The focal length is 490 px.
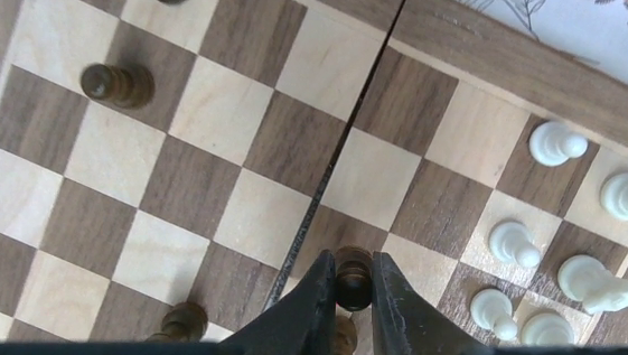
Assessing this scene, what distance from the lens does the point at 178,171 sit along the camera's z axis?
0.602 ft

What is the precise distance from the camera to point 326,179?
0.591 feet

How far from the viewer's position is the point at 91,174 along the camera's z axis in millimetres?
187

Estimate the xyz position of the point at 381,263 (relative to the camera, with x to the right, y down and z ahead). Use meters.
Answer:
(0.018, 0.023, 0.126)

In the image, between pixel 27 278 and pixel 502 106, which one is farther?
pixel 27 278

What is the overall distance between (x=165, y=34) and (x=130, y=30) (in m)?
0.012

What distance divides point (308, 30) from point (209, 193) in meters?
0.069

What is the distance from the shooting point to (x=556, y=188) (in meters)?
0.174

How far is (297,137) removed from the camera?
0.178 m

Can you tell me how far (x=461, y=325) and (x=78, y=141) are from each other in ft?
0.526

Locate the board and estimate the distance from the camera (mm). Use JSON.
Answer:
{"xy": [215, 115], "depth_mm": 180}

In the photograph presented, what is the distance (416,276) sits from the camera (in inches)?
7.17

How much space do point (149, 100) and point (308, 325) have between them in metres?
0.123

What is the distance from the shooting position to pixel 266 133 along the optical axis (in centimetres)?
17.9

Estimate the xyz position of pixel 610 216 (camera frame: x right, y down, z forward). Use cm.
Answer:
(11.3, 1.5, 17.4)

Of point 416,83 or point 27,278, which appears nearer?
point 416,83

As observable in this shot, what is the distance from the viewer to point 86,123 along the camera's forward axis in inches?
7.26
